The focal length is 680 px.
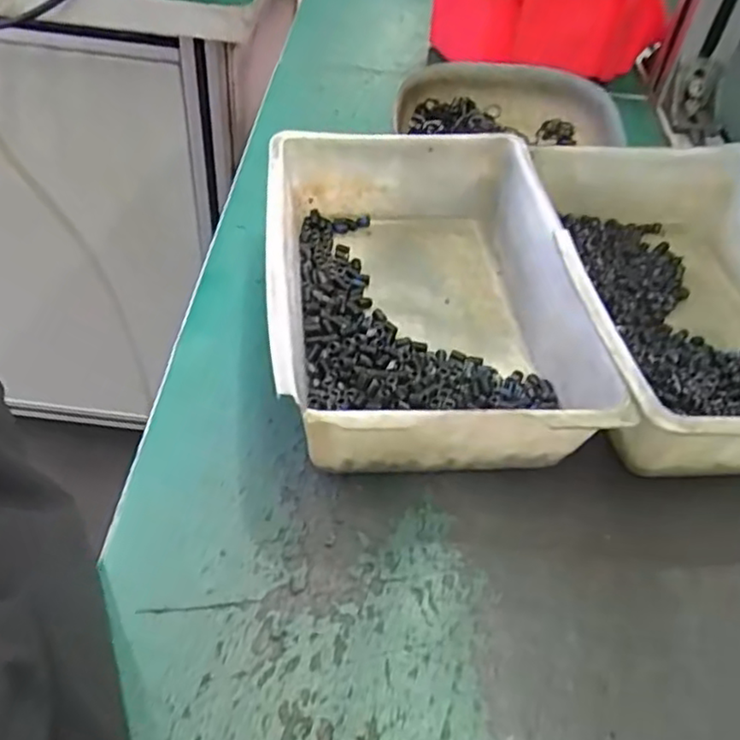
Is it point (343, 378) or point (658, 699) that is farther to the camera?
point (343, 378)

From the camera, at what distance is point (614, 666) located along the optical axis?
24.5 centimetres

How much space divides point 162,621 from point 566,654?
5.76 inches

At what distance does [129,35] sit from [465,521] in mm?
550

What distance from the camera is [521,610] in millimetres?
258

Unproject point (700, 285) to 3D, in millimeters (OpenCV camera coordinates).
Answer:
(185, -47, 381)

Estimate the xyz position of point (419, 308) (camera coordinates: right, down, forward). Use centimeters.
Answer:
(2.7, -3.3, 36.2)

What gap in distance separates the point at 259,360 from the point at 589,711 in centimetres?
20.4

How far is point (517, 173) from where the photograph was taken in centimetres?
37.5

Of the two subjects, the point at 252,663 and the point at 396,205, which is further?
the point at 396,205

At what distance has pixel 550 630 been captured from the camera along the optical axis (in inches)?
9.94

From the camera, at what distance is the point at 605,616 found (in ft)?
0.845

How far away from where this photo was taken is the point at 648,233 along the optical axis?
40.6 cm

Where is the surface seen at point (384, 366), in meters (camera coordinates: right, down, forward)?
(0.007, -0.002, 0.316)

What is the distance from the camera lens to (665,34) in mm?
540

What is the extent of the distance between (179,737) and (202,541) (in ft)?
0.230

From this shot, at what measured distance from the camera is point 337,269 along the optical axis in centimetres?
37.0

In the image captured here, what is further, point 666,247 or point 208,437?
point 666,247

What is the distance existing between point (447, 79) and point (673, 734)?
0.424 m

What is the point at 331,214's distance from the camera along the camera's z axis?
0.404 m

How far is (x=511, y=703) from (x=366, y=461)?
102 millimetres

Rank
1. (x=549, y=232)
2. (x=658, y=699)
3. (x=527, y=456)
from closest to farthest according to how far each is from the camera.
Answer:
1. (x=658, y=699)
2. (x=527, y=456)
3. (x=549, y=232)

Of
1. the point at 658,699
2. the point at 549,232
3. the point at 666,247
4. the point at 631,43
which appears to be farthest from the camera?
the point at 631,43
